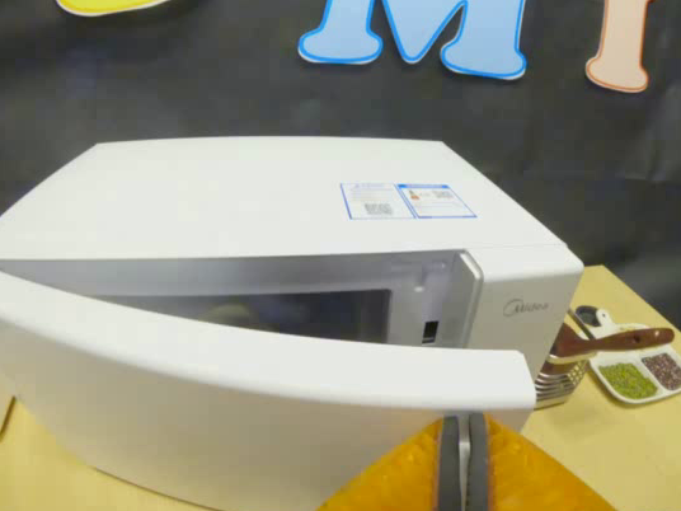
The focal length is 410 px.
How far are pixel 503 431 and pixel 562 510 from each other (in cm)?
4.9

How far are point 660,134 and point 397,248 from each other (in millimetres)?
718

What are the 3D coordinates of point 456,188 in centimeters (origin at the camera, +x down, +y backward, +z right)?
(-6.2, -31.7, 9.3)

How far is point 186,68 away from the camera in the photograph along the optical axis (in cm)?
46.6

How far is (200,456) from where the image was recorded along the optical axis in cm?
18.5

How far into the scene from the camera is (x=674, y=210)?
636 millimetres

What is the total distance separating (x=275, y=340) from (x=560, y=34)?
661 millimetres

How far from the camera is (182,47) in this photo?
0.449 metres

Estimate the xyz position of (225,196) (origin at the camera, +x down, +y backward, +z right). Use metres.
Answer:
(-0.047, -0.288, -0.086)

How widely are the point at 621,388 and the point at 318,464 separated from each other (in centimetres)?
44.6

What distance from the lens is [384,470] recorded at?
0.348 feet

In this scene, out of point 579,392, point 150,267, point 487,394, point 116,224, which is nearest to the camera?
point 487,394

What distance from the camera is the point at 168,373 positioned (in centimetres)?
14.9

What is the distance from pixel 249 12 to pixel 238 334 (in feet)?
1.605

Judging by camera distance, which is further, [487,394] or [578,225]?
[578,225]

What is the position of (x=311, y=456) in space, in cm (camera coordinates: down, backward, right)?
(10.4, -16.8, -2.0)

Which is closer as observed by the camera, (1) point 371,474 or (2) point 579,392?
(1) point 371,474

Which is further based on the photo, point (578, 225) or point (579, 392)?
point (578, 225)

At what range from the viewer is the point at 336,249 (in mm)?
229

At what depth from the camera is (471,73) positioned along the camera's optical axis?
1.708ft

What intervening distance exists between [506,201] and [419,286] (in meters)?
0.118

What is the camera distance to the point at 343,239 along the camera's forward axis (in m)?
0.239

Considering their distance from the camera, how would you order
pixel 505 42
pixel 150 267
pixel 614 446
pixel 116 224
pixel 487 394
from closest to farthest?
1. pixel 487 394
2. pixel 150 267
3. pixel 116 224
4. pixel 614 446
5. pixel 505 42
